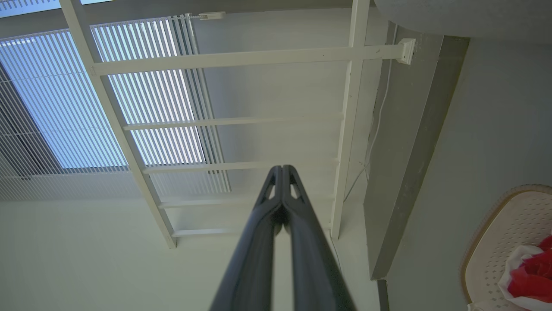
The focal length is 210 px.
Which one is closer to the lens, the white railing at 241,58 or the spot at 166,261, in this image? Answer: The white railing at 241,58.
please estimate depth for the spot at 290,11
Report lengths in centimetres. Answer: 82.2 centimetres.
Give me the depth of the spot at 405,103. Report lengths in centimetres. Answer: 69.8 centimetres.
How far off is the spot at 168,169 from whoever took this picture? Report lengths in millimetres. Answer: 892 millimetres.
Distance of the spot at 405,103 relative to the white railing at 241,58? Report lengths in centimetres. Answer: 55.7 centimetres.
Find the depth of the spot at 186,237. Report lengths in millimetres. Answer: 1129 millimetres.
